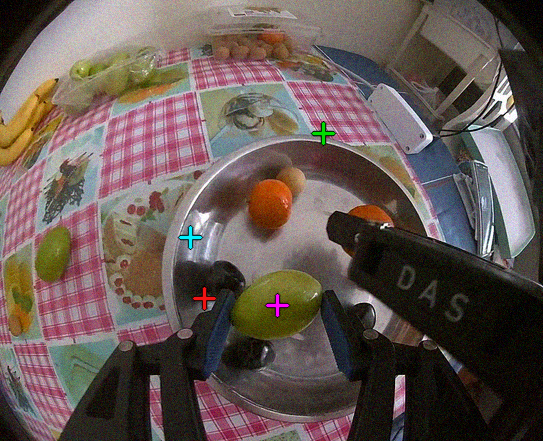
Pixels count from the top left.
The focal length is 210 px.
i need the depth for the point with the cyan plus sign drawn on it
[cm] 13.7
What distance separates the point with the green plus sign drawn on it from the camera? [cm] 21.6
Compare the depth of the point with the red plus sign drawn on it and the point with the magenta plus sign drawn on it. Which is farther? point with the red plus sign drawn on it
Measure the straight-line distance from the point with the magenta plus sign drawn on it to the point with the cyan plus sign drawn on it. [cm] 7.8
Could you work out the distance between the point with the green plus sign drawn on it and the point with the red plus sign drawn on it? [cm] 21.1
